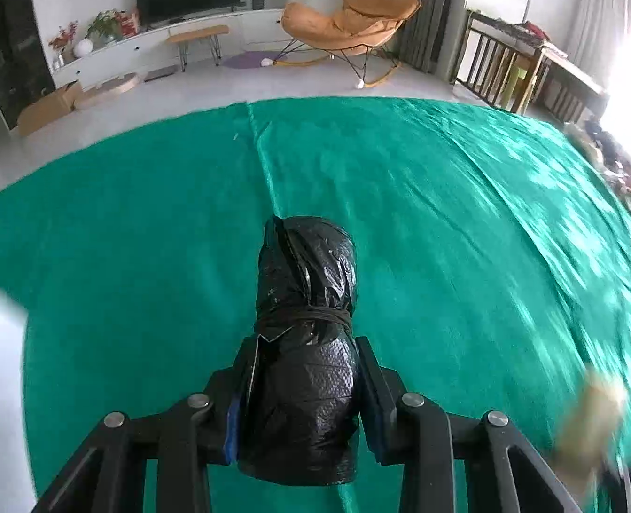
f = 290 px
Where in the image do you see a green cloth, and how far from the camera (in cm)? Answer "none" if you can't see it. (x=464, y=211), 25.2 centimetres
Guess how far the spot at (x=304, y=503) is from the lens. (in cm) 11.7
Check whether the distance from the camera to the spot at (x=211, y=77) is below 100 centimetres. No.
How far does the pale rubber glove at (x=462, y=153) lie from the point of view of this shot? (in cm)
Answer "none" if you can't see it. none
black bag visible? Yes.
